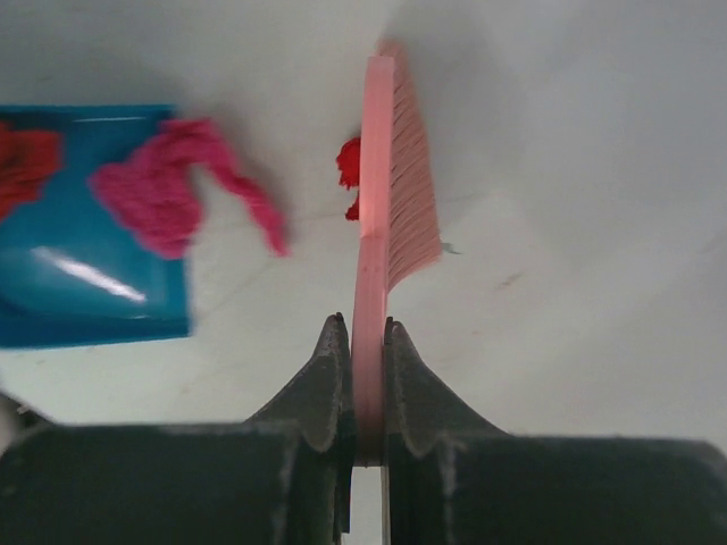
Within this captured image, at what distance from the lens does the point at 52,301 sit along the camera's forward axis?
271 millimetres

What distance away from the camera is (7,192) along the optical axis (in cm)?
23.1

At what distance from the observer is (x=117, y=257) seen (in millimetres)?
265

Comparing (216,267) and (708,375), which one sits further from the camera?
(708,375)

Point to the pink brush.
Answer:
[390,194]

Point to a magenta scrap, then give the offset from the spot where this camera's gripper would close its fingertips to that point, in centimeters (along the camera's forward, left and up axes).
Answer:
(167, 187), offset (9.2, 9.8, 5.8)

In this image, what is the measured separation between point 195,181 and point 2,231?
0.10 meters

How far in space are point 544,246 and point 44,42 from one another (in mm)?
277

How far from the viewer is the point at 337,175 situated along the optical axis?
261mm

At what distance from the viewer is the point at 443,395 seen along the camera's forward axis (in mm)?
91

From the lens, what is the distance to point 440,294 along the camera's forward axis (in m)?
0.30

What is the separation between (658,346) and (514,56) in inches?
8.93

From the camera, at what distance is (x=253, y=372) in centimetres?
30.5

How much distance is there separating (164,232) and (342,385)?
0.614 feet

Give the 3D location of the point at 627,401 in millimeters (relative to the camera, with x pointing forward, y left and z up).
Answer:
(354, -195, -95)

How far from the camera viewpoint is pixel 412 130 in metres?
0.25

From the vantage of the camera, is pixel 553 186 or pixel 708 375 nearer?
pixel 553 186

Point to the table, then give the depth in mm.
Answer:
(627, 170), 279 mm

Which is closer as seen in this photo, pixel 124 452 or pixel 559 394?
pixel 124 452

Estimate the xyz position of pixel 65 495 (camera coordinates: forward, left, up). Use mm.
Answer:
(33, 20, -15)
